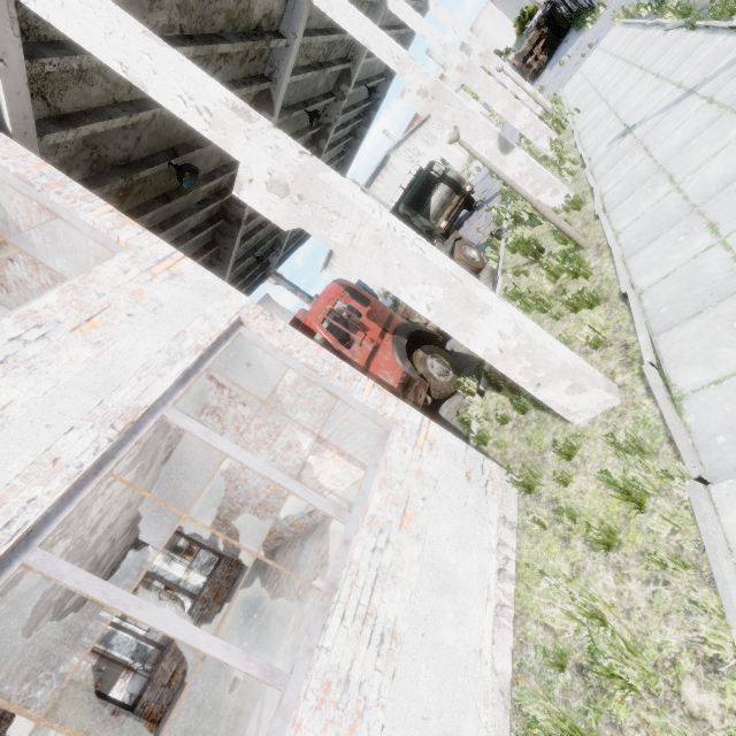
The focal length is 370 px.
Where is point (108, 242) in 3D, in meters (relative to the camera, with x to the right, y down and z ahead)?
(-2.77, -1.35, 3.94)

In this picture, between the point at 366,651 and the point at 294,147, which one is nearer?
the point at 366,651

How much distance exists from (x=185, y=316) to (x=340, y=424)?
228cm

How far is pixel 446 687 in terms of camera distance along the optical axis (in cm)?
313

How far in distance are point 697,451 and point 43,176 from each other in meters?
6.84

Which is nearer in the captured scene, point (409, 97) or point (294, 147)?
point (294, 147)

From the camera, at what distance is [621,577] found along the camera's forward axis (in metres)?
3.13

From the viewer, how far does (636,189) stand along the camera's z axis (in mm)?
6719

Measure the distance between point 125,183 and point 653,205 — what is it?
9443mm

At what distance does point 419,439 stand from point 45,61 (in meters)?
6.44

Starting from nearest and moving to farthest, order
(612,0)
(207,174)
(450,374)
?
(450,374)
(207,174)
(612,0)

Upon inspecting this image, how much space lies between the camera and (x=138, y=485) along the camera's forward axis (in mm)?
6441

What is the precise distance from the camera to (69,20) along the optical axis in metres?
3.36

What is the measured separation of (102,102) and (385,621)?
8249 mm

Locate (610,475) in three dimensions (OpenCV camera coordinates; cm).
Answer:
(213, 95, 324)

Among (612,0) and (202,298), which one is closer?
(202,298)

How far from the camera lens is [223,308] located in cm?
406

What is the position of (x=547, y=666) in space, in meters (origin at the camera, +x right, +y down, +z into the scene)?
(1.58, 2.62, 3.23)

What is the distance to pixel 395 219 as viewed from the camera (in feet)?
12.7

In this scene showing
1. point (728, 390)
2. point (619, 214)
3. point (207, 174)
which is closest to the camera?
point (728, 390)

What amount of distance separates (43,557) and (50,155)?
20.4 ft

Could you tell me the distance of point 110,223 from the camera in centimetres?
393

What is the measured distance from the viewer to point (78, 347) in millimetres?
3127
